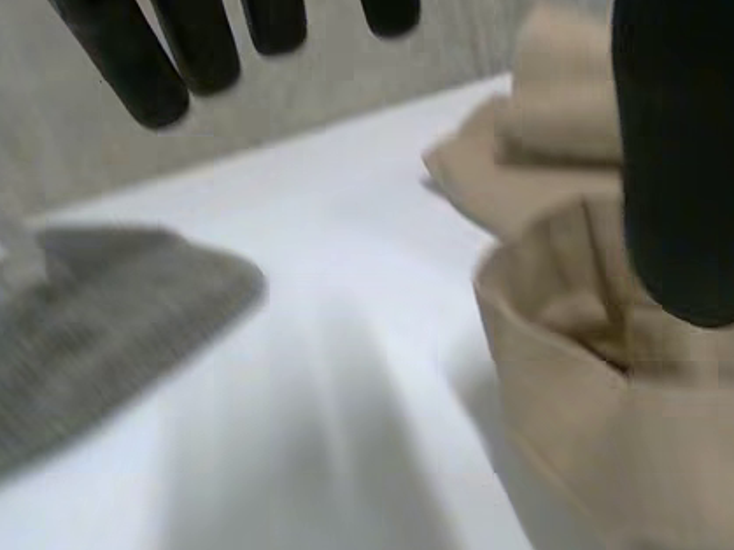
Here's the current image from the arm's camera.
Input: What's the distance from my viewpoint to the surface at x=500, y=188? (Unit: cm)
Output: 40.7cm.
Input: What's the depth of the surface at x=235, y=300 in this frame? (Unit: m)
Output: 0.365m.
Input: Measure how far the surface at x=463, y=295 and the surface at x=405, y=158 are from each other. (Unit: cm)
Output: 21.9cm.
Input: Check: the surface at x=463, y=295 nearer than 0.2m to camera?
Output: No.
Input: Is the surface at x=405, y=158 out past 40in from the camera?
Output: No.
